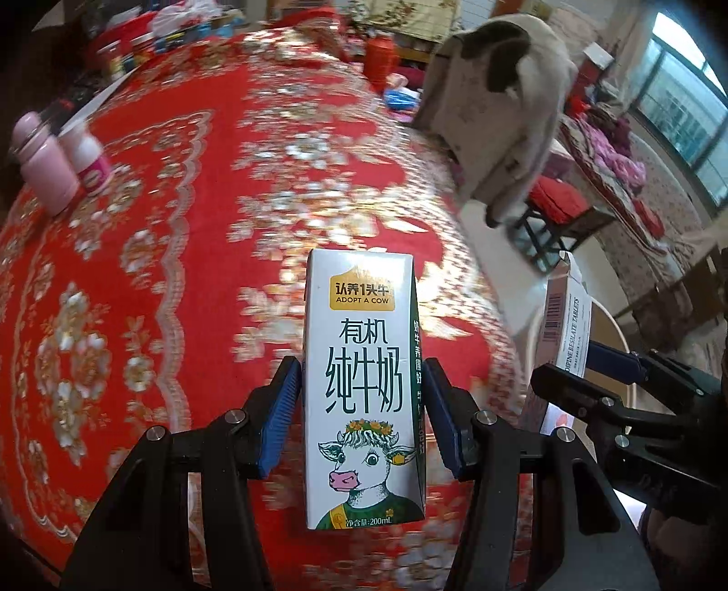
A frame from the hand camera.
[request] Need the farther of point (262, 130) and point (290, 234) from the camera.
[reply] point (262, 130)
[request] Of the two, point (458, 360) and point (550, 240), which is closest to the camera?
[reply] point (458, 360)
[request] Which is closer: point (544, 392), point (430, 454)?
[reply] point (544, 392)
